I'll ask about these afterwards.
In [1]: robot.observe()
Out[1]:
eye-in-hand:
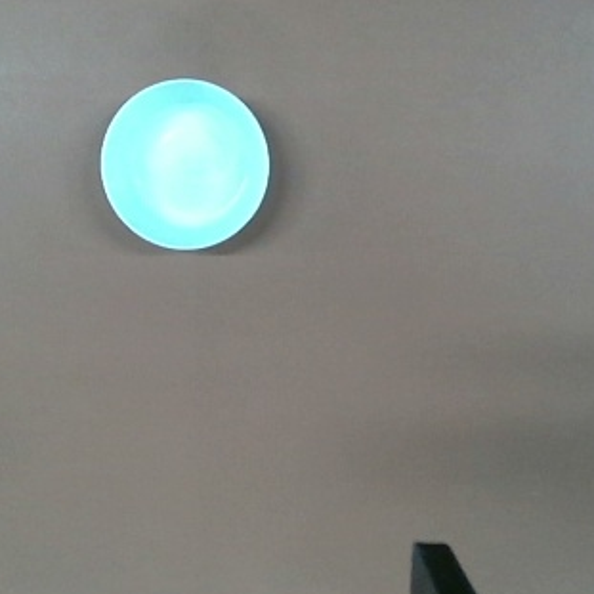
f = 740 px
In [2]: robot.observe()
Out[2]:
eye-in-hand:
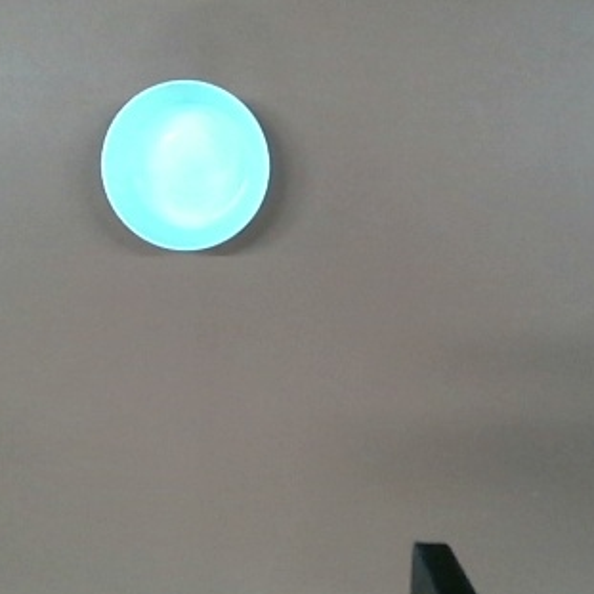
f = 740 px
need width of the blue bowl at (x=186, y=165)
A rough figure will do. Approx. 12cm
